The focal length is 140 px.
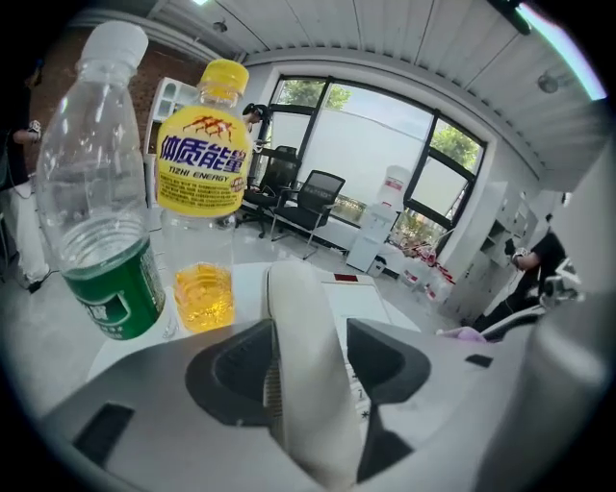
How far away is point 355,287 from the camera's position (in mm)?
194

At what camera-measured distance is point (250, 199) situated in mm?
1570

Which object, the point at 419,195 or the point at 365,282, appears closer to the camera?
the point at 365,282

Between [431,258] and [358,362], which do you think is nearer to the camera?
[358,362]

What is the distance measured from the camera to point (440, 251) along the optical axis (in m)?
1.83

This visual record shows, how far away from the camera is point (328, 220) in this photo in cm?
204.4

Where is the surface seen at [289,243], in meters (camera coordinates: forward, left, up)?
(1.893, 0.279, 0.062)

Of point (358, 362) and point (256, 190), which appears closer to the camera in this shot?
point (358, 362)

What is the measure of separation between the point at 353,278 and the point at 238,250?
145.6 centimetres

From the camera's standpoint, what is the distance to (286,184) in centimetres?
188.2

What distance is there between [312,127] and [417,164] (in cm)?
168.9

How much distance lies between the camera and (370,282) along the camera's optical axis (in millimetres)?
209

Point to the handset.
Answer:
(302,365)

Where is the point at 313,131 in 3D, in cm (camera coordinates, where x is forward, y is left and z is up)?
(195.2, -4.6, 188.5)

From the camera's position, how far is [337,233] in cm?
204.9

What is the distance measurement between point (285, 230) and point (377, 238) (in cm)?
132.1

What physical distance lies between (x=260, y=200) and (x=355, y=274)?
146.0 centimetres

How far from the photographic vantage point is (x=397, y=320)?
9.61 inches
